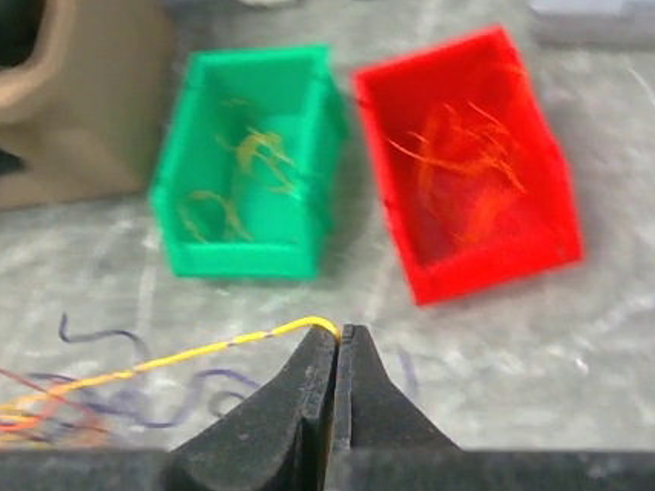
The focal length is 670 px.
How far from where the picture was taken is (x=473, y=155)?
1.648 ft

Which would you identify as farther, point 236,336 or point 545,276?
point 236,336

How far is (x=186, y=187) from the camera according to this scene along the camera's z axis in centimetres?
53.2

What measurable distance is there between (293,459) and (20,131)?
1.617 feet

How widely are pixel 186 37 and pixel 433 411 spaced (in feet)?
1.518

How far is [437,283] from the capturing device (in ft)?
1.488

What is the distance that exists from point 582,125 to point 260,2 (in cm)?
33.9

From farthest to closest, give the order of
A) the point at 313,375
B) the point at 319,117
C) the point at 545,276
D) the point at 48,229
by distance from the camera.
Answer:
the point at 48,229 → the point at 319,117 → the point at 545,276 → the point at 313,375

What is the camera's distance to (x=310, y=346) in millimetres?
127

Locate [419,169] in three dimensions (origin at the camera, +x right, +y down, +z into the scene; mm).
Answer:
(71, -58, 504)

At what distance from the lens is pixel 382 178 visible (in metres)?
0.456

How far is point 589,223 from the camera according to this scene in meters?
0.481

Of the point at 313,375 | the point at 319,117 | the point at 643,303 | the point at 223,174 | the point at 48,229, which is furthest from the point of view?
the point at 48,229

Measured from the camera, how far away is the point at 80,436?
0.524 meters

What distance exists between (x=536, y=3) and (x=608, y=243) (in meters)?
0.205

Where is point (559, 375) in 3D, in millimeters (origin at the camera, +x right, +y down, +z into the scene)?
(157, 87, 440)

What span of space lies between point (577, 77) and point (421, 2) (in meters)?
0.173

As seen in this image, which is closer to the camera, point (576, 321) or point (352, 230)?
point (576, 321)

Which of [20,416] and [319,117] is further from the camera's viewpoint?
[20,416]

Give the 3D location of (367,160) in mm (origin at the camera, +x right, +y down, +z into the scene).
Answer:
(34, -72, 563)

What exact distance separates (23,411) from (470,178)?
403 mm

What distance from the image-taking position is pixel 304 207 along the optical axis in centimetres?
47.3

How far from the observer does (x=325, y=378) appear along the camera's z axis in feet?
0.348
